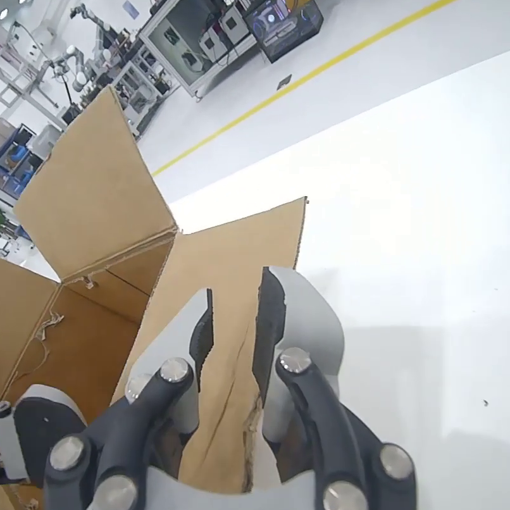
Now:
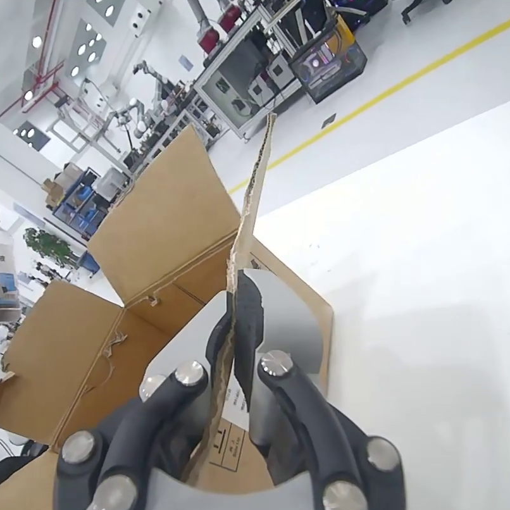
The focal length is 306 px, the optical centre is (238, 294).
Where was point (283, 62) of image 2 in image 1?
[236, 15]
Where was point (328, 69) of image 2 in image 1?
[284, 25]
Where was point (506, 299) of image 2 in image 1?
[467, 275]
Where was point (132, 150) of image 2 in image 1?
[71, 105]
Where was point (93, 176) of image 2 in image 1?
[27, 134]
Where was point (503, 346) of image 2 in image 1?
[463, 325]
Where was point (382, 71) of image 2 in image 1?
[339, 31]
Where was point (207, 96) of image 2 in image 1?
[154, 47]
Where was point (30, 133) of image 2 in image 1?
out of view
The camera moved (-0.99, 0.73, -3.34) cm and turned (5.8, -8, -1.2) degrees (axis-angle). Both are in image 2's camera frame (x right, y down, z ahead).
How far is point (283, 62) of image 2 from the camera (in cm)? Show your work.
In image 1: (236, 15)
Lens distortion: too large to triangulate
Depth by eye ~ 280.0 cm
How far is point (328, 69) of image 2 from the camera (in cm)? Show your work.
In image 1: (284, 25)
Lens distortion: too large to triangulate
Depth by eye ~ 237.2 cm
